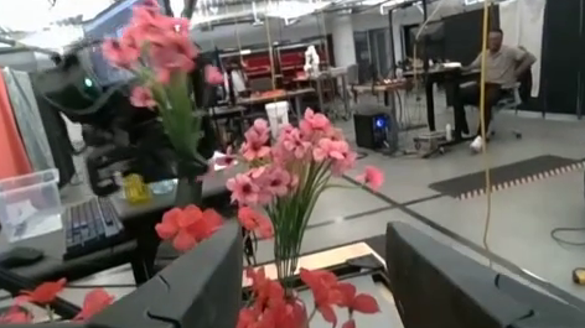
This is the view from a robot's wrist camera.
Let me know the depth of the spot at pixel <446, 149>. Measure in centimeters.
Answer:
About 535.9 centimeters
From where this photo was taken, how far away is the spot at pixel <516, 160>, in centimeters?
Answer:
About 447.7 centimeters
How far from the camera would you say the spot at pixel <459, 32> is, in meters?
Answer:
About 5.210 meters
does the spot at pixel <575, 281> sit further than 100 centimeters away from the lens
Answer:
Yes
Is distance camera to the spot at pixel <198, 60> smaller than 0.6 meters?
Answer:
Yes
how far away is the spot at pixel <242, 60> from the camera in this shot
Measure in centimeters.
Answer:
About 547.2 centimeters
